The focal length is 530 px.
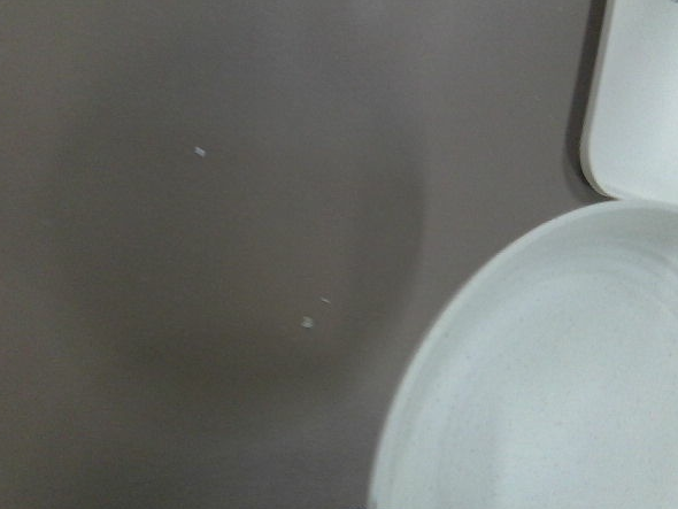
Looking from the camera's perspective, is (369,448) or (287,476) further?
(369,448)

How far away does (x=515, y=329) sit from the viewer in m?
0.190

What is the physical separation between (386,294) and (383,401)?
0.208ft

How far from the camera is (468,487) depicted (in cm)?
18.7

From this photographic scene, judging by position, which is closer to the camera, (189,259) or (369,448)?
(189,259)

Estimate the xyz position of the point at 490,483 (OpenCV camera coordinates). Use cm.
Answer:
(5.3, 8.1, 18.9)

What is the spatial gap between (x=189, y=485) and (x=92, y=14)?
0.738 ft

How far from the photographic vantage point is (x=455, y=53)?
32.5 cm

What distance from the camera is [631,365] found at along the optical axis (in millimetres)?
205

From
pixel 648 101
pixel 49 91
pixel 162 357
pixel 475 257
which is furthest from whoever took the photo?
pixel 648 101

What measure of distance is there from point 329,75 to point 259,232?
9.3cm

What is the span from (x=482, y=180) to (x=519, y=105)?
59mm

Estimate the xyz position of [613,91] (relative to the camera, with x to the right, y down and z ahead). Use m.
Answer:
(0.198, -0.118, 0.389)

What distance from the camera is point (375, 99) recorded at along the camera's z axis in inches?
11.86

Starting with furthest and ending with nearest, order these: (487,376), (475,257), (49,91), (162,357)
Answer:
1. (475,257)
2. (162,357)
3. (49,91)
4. (487,376)

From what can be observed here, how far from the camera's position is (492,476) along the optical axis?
0.621 feet

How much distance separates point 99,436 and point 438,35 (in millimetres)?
283

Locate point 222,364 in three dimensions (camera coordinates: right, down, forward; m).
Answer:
(-0.059, 0.056, 0.269)

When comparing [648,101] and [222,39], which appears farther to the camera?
[648,101]

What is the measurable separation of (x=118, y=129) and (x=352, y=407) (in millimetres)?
191

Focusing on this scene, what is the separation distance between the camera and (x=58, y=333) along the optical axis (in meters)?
0.233

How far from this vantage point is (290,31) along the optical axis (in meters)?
0.276

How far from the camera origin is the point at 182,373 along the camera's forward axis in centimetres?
25.9
